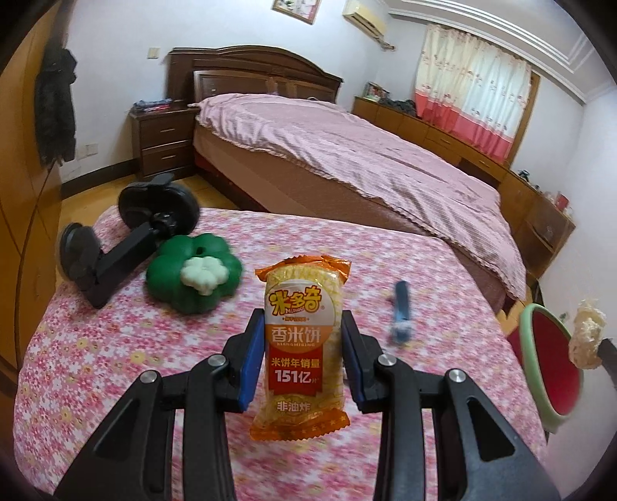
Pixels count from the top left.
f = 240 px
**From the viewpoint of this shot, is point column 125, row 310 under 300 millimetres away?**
yes

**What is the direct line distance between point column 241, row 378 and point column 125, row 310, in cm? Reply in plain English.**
Measured point to point, point column 241, row 378 and point column 125, row 310 are 16.8 centimetres apart.

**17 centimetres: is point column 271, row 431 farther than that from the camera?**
no

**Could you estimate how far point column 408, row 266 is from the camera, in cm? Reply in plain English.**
The range from the camera to point column 408, row 266 is 30.8 centimetres.

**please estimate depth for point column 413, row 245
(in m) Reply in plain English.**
The z-distance from the camera to point column 413, row 245 is 0.356 metres.

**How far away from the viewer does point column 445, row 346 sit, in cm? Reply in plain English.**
The depth of point column 445, row 346 is 21.1 centimetres.

